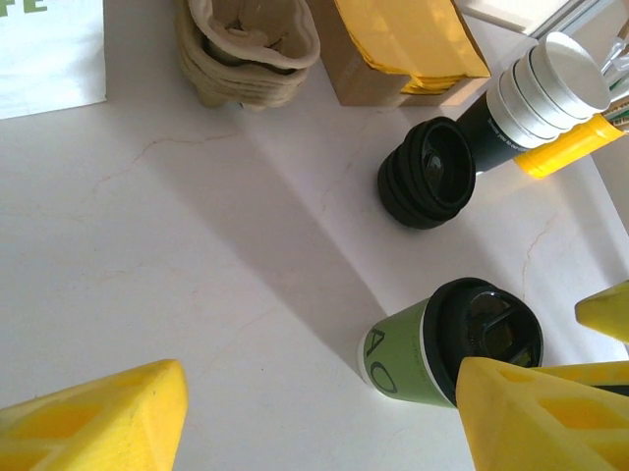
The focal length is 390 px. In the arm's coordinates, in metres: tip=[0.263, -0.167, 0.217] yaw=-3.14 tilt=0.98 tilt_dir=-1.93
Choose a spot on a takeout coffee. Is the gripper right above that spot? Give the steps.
Takeout coffee: at (398, 359)
Spot straight below the gripper: (183, 403)
Offset right in the picture ≈ 0.122 m
Offset up in the picture ≈ 0.025 m
Picture right, in the arm's axes = (cos(yaw), sin(yaw)) = (cos(-3.14), sin(-3.14)) = (-1.000, -0.002)
Picture up, in the arm's axes = (-sin(yaw), cos(yaw)) = (0.002, -1.000)
Move = offset right × picture right + offset up × picture up = 0.122 × (-1.000, -0.002) + 0.025 × (0.002, -1.000) = (-0.122, -0.025) m
Goal = tip + move = (0.263, -0.167) + (-0.122, -0.025) = (0.141, -0.192) m
Distance to move = √((-0.122)² + (-0.025)²) = 0.125 m
Lined up (within 0.02 m)? 0.125 ≥ 0.02, so no
